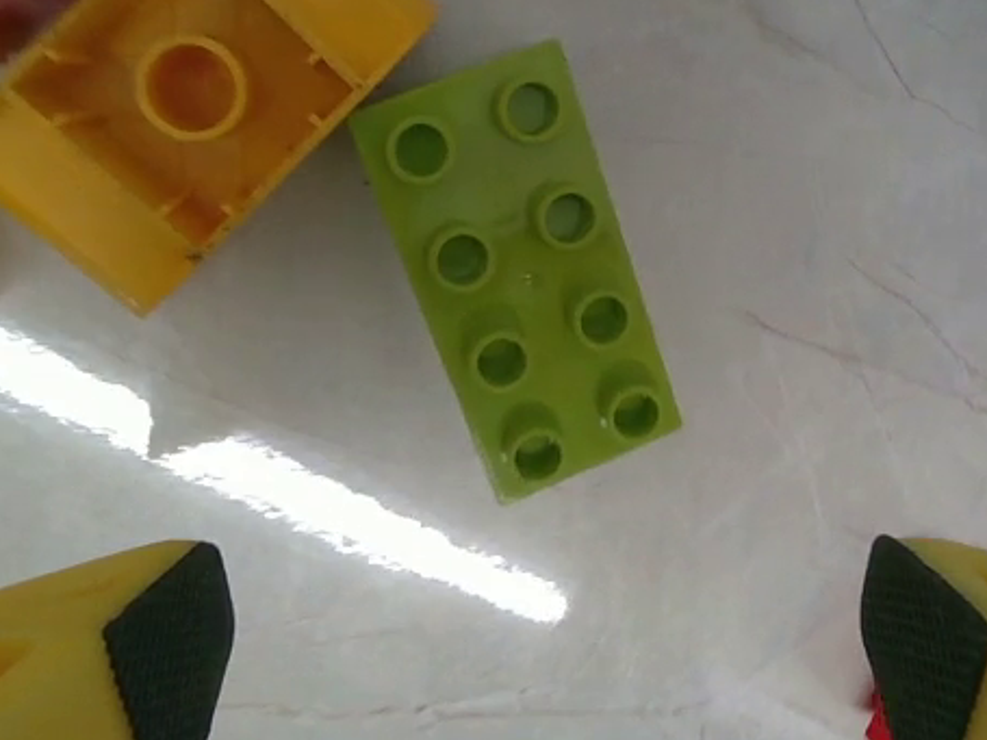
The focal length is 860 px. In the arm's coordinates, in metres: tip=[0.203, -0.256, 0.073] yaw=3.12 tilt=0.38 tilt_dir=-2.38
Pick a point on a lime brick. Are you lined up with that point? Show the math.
Lime brick: at (519, 272)
Going straight down, the gripper lands at: (479, 459)
Gap right in the image: about 0.007 m
Gap up in the image: about 0.027 m
Image right, in the arm's axes = (cos(yaw), sin(yaw)) = (cos(3.12), sin(3.12)) = (-1.000, 0.022)
Image up, in the arm's axes = (-sin(yaw), cos(yaw)) = (-0.022, -1.000)
Move = gap right * image right + gap up * image up = 0.007 * (-1.000, 0.022) + 0.027 * (-0.022, -1.000) = (-0.008, -0.027) m
Target = tip + move = (0.203, -0.256) + (-0.008, -0.027) = (0.195, -0.283) m
Distance to move = sqrt((-0.008)^2 + (-0.027)^2) = 0.028 m
Lined up (within 0.02 m)? 0.028 >= 0.02, so no
